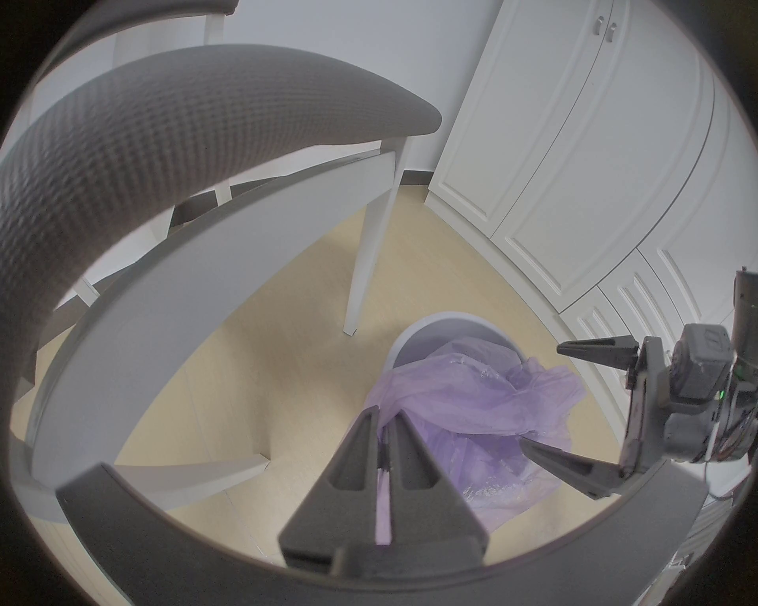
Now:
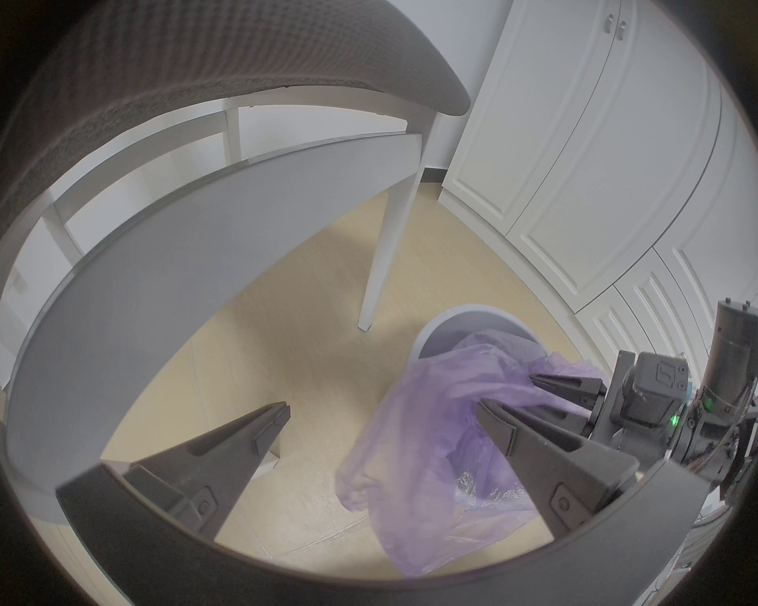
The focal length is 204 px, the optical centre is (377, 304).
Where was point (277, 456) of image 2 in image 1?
[268, 458]
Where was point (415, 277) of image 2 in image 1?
[400, 281]
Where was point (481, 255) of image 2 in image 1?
[466, 257]
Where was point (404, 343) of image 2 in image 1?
[389, 346]
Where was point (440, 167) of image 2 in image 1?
[427, 170]
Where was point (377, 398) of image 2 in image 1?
[362, 401]
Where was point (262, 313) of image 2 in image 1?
[250, 320]
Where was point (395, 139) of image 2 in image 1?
[368, 163]
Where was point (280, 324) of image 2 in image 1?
[268, 331]
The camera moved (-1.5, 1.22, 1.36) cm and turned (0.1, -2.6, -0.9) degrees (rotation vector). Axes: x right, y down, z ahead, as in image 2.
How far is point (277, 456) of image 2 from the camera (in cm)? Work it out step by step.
Same point in image 1: (268, 458)
Lens distortion: too large to triangulate
Depth by eye ≈ 28.6 cm
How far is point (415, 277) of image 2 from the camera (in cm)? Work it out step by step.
Same point in image 1: (400, 281)
Lens distortion: small
Corrected for the turn = (400, 281) rotated by (-0.1, 2.6, 0.9) degrees = (410, 282)
Parallax in x = 410 − 415 = -5 px, too small to triangulate
Depth by eye ≈ 60.4 cm
